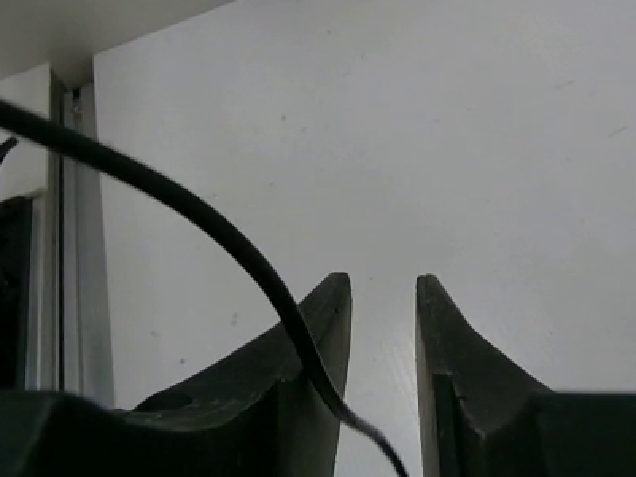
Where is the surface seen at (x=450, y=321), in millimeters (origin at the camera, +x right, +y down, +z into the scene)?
(23, 15, 107)

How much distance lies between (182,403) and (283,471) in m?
0.016

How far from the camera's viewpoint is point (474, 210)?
41.1cm

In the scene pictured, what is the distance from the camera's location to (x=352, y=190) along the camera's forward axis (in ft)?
1.490

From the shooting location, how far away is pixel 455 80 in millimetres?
494

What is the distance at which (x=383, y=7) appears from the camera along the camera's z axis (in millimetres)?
583

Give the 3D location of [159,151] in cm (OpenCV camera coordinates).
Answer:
(-13.1, -7.3, 54.5)

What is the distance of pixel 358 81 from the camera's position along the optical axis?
526 millimetres

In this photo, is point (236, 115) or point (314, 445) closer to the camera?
point (314, 445)

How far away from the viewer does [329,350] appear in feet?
0.329

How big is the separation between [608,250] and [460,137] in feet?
0.468

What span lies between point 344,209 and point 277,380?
364 millimetres

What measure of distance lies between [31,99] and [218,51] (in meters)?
0.185

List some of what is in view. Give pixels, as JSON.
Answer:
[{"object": "cable", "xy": [201, 205]}]

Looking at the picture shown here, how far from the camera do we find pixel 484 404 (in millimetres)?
71

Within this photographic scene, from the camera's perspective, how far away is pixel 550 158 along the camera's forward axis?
0.418 metres

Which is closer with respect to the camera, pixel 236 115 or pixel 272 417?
pixel 272 417

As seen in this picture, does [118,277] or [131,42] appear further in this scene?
[131,42]
